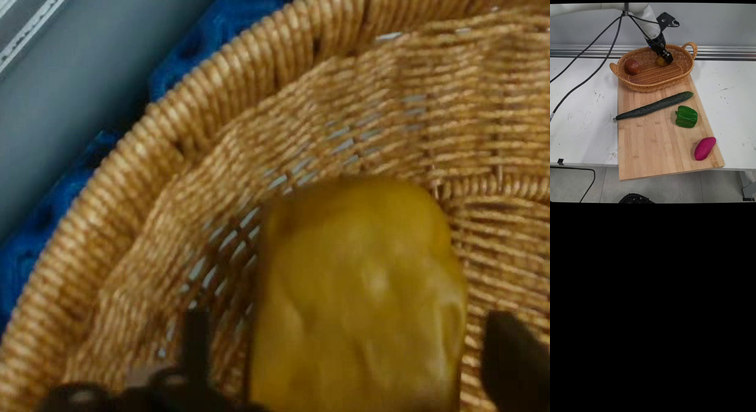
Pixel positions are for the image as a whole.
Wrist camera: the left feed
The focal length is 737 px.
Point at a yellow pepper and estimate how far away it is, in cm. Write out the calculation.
Position in the image: (359, 308)
Opposite edges: (255, 306), (465, 321)
Size in the image = √((465 - 255)² + (321 - 306)²) = 211 px
Real size ≈ 5.0 cm
Distance from the camera = focal length × real size / size in the image = 737 × 5.0 / 211 = 17.5 cm
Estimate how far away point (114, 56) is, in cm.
49.6
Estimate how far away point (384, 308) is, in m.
0.175
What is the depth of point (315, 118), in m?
0.202
